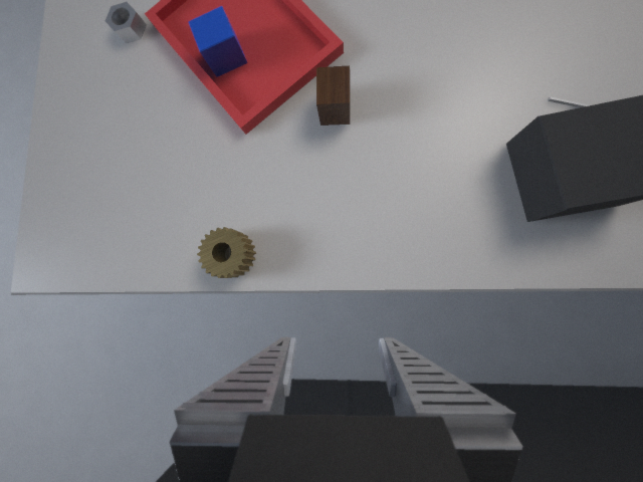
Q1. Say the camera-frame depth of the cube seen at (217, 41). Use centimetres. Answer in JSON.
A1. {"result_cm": 21.7}

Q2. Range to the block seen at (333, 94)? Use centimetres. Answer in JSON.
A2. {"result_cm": 20.5}

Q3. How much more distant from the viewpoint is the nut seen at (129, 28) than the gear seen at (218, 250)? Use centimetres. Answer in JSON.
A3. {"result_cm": 3.3}

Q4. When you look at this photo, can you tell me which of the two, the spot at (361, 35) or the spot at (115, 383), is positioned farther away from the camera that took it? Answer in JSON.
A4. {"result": "spot at (115, 383)"}

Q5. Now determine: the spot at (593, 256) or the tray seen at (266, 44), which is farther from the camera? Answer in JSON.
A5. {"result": "tray seen at (266, 44)"}

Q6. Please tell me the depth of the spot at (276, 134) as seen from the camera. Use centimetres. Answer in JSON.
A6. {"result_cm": 23.7}

